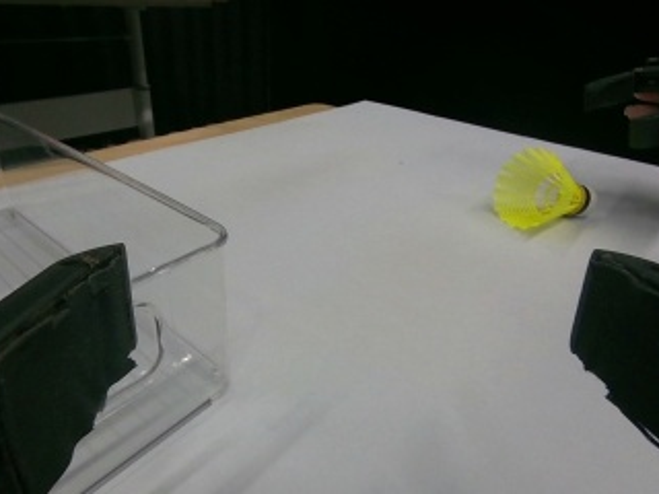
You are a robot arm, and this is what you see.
Input: Taking 1.7 feet as the threshold, is the spot at pixel <460, 311> beyond it from the camera?
Output: No.
Input: Find the depth of the spot at pixel <42, 44>. Answer in feet.
Output: Approx. 4.6 feet.
Input: What's the depth to the spot at pixel <83, 114>, in feet?
Output: Approx. 4.2 feet.
Input: Straight-line distance, the spot at pixel <167, 116> to the spot at pixel <194, 324>, in feet?
Output: Approx. 5.2 feet.
Input: Which is further off, the spot at pixel <194, 324> or the spot at pixel <252, 268>?
Output: The spot at pixel <252, 268>.
Input: How far off is the spot at pixel <167, 116> from whoever took this picture, in feet?
Output: Approx. 5.2 feet.
Input: Camera-to-spot at pixel <258, 79> range, in feet?
Output: Approx. 5.4 feet.
